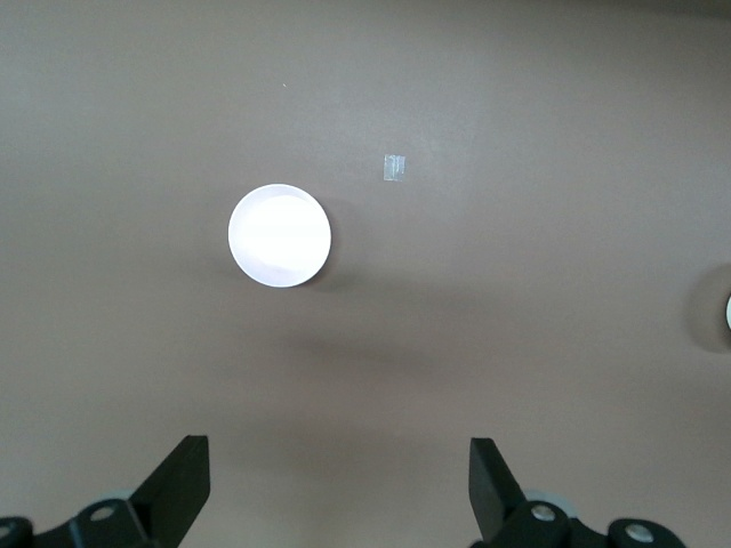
the white bowl distance from viewpoint: 0.55 metres
the white bowl real width: 0.12 metres
